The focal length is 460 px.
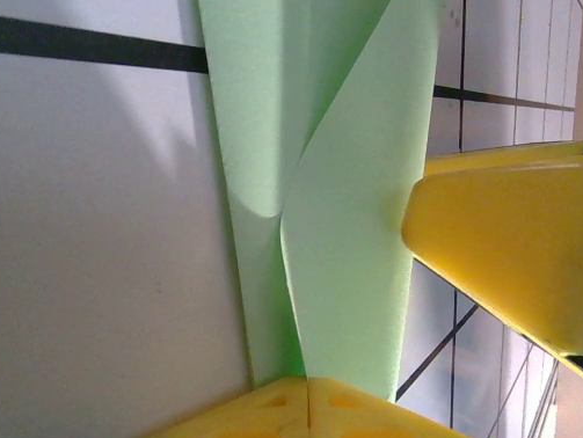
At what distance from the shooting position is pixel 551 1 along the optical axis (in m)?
0.319

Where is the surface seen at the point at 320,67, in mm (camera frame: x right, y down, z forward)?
(6, -33, 100)

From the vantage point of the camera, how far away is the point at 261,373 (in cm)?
9.2

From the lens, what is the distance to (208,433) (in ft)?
0.227

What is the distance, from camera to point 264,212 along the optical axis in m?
0.089

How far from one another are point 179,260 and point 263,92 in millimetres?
35

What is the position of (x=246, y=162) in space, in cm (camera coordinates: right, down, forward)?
(-0.8, -1.0, 8.5)

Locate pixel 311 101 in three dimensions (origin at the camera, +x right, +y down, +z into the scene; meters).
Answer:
(0.004, -0.025, 0.098)

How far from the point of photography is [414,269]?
15.6 centimetres

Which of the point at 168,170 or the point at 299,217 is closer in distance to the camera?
the point at 168,170

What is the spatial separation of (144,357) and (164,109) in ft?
0.126

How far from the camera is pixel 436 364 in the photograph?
184 mm

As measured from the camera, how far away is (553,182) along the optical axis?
3.00 inches

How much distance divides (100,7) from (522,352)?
38.0 centimetres

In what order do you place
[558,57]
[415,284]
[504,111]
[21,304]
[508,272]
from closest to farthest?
[21,304]
[508,272]
[415,284]
[504,111]
[558,57]

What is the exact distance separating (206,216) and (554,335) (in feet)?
0.203

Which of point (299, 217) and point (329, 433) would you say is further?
point (299, 217)

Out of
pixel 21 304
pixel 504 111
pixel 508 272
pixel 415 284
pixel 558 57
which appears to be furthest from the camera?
pixel 558 57

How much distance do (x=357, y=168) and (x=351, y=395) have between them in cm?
4.6

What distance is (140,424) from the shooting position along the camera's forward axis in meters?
0.071

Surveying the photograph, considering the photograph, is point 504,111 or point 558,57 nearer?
point 504,111

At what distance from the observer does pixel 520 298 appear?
0.258 ft

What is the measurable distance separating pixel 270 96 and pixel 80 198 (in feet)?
0.138
